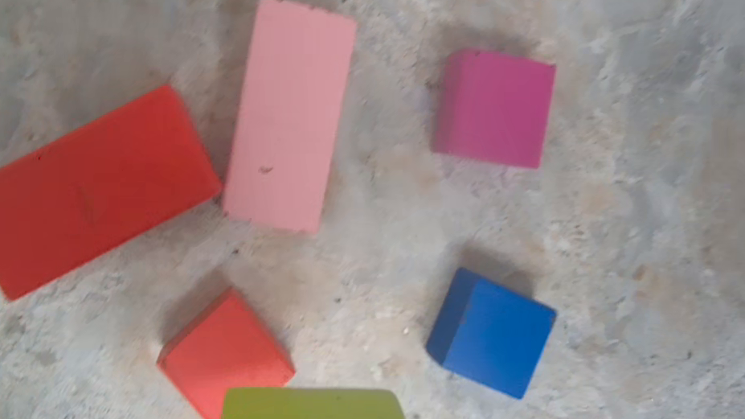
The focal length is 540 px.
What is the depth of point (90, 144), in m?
0.136
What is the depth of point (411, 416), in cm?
18.2
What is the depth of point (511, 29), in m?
0.172
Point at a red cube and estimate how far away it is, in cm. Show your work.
Position in the image: (227, 355)
Opposite edges: (184, 396), (268, 327)
Size in pixels = sqrt((268 - 184)^2 + (396 - 327)^2) = 109 px
True size: about 3.0 cm
Depth = focal length * true size / size in pixels = 540 * 3.0 / 109 = 14.9 cm
